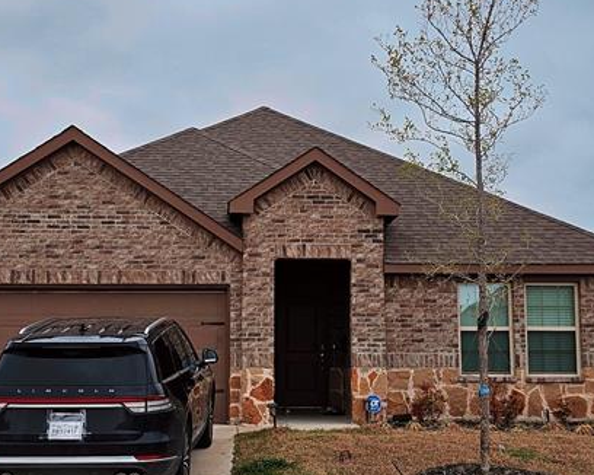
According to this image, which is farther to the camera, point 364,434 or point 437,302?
point 437,302

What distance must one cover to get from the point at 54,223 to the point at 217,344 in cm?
330

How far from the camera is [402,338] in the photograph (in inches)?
594

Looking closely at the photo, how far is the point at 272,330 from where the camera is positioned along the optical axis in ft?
46.1

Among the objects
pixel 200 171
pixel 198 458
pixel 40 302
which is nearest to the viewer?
pixel 198 458

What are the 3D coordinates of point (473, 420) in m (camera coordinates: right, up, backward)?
(2.95, -3.06, -14.73)

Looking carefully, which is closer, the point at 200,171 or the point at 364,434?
the point at 364,434

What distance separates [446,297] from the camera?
15.3 metres

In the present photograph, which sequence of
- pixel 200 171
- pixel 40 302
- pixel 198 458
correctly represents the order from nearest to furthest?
pixel 198 458, pixel 40 302, pixel 200 171

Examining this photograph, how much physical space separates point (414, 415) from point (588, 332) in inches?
138

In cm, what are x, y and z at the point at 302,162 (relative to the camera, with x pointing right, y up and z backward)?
(7, 123, -1456)

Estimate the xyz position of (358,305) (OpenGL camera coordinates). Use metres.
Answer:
(1.02, -1.13, -14.59)

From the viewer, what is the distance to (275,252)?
14440 millimetres

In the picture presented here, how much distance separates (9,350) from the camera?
8112 millimetres

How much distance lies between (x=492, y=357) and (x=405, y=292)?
1.90 meters

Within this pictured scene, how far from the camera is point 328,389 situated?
1709 centimetres

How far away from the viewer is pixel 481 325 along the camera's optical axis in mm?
9599

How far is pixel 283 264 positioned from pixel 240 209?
251cm

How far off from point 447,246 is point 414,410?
9.68ft

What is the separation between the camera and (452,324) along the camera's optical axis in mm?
15257

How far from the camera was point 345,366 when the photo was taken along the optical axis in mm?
16471

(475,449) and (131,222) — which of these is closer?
(475,449)

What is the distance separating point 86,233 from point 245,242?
8.46ft
